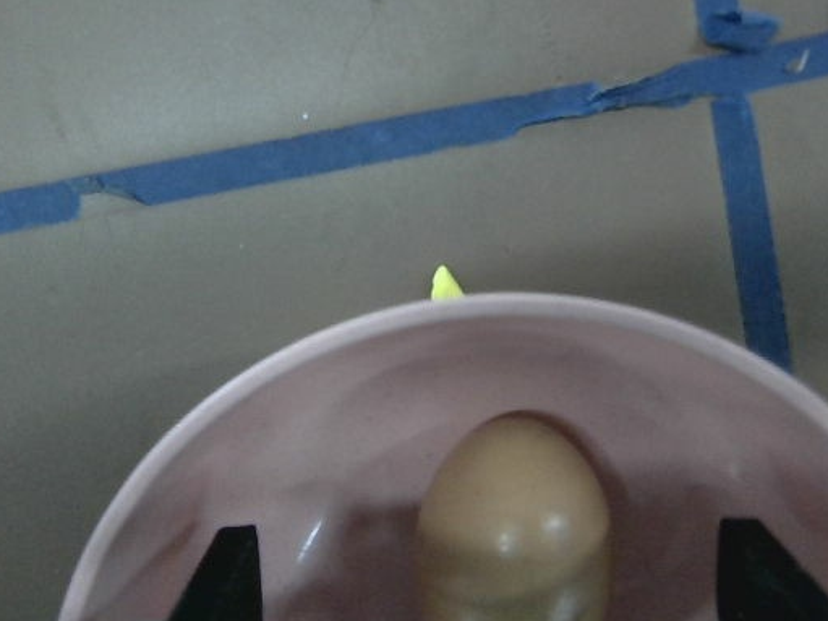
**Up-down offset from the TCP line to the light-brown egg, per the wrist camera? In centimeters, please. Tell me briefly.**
0.7 centimeters up in the tool frame.

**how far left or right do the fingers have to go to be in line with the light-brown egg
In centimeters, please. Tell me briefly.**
0.6 centimeters to the right to line up with the light-brown egg.

